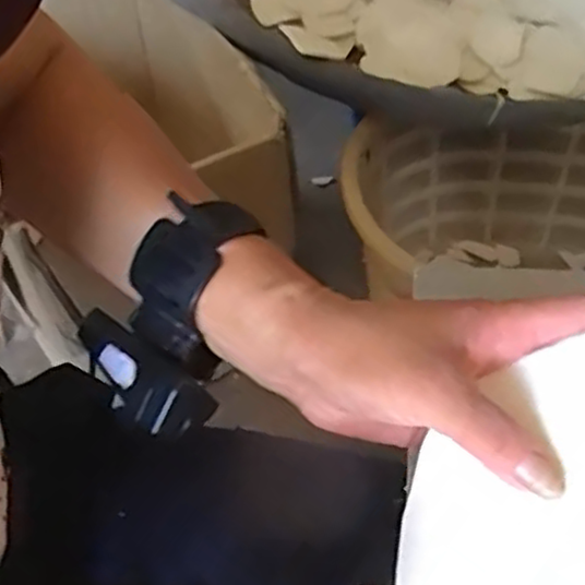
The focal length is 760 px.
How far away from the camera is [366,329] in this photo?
286 millimetres

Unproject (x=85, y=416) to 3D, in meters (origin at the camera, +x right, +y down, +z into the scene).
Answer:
(-0.110, 0.067, 0.411)

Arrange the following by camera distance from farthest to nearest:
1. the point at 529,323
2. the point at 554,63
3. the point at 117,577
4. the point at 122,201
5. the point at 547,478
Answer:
1. the point at 554,63
2. the point at 117,577
3. the point at 122,201
4. the point at 529,323
5. the point at 547,478

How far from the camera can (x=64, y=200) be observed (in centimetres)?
34.2

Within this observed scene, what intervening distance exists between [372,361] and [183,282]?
0.298ft

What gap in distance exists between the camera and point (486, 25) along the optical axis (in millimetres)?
1118

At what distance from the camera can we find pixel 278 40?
41.51 inches

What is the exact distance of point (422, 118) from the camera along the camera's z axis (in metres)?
1.083

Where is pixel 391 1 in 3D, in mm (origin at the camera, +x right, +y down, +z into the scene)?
(148, -422, 1168)

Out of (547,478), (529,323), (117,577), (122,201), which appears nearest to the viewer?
(547,478)

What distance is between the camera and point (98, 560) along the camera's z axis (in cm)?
37.3

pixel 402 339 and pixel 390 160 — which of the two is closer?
pixel 402 339

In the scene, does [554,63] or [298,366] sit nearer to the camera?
[298,366]

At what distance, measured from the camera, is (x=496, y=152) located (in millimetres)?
1225

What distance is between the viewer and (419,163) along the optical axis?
118.0cm

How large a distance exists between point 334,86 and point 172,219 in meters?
0.770

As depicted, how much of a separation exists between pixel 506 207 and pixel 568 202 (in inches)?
3.91

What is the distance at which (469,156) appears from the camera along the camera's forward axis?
47.63 inches

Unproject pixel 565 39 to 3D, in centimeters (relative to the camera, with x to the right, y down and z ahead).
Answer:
(39.2, -35.7, 111.2)

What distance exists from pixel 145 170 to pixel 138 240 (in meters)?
0.029

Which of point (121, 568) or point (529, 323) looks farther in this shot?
point (121, 568)

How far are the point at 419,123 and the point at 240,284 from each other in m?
0.841

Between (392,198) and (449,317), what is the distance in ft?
3.085
